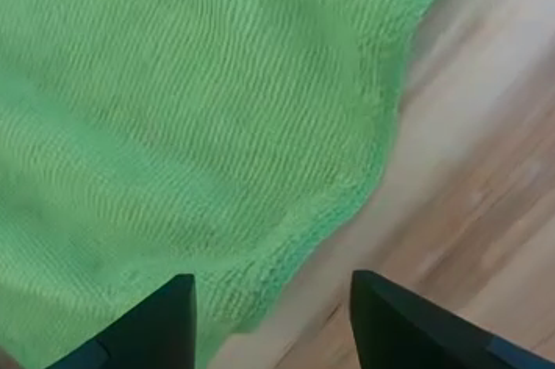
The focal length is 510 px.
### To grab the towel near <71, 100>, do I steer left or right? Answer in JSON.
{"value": "left"}

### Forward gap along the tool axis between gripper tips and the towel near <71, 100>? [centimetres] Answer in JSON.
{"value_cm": 6.6}

